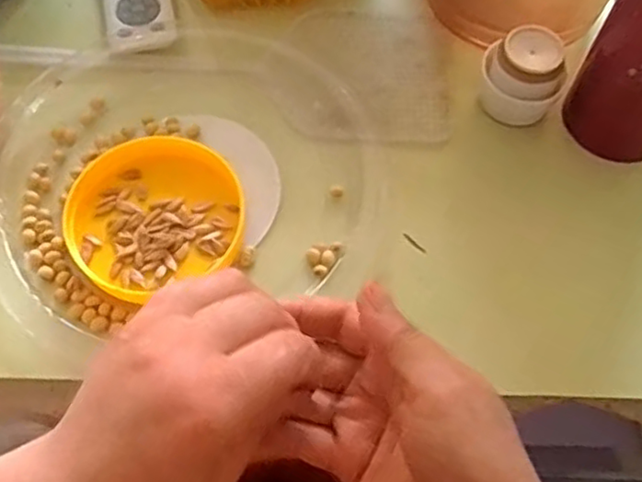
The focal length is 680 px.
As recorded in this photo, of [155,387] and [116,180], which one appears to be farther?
[116,180]

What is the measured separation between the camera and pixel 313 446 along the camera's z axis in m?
0.311

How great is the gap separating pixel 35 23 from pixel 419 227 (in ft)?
1.031

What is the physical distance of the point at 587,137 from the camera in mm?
421

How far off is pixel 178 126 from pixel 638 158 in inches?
11.38

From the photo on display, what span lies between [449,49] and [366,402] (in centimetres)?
26.7

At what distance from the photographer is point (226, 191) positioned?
39.4 centimetres

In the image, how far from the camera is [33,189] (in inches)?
16.08

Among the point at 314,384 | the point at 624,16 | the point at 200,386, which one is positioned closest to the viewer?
the point at 200,386

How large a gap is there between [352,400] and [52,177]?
236mm

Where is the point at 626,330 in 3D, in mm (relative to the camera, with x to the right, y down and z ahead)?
(170, 50, 375)

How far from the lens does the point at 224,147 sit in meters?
0.422

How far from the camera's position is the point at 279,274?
0.386 metres

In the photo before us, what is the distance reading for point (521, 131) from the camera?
437mm

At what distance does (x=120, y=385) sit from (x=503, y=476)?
0.483 feet

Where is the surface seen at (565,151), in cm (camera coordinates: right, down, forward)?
(15.6, -5.7, 43.1)

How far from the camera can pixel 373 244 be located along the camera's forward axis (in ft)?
1.274

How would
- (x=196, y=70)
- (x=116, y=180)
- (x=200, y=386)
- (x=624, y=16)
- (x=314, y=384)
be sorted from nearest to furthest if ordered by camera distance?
1. (x=200, y=386)
2. (x=314, y=384)
3. (x=624, y=16)
4. (x=116, y=180)
5. (x=196, y=70)

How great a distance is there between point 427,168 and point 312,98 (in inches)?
3.49

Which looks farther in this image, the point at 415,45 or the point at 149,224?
the point at 415,45

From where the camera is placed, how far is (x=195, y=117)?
0.432 metres

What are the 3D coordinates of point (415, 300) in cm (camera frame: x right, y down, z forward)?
(5.3, 3.3, 37.9)
